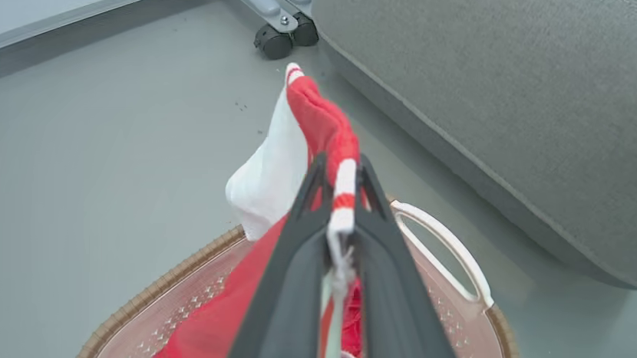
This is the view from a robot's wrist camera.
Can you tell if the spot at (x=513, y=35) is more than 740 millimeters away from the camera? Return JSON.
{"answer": false}
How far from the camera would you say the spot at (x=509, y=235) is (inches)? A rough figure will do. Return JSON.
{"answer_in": 20}
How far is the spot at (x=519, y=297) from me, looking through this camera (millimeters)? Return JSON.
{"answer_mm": 473}
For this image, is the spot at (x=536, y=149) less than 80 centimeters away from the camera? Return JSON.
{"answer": true}
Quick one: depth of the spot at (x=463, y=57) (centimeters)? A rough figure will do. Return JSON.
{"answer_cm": 36}
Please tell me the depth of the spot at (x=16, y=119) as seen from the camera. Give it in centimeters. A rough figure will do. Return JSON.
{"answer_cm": 52}
